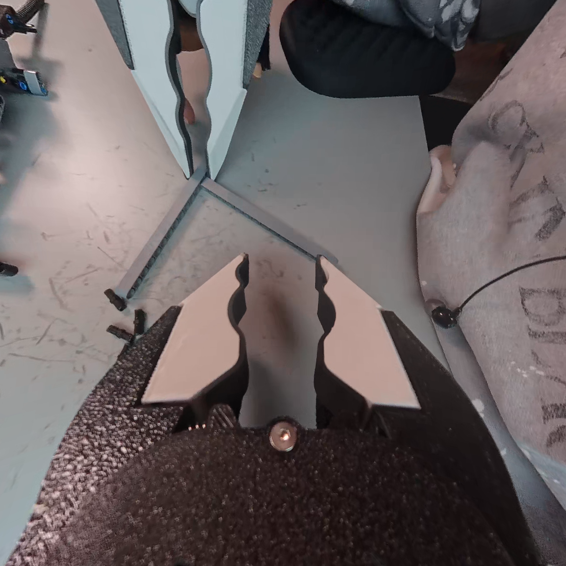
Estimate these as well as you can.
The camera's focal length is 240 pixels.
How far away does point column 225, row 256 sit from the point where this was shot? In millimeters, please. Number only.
173
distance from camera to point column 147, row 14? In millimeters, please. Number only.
126
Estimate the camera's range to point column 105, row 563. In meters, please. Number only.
0.036
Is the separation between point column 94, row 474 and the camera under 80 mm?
yes
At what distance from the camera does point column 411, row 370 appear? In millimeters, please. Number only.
71
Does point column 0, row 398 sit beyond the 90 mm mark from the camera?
yes
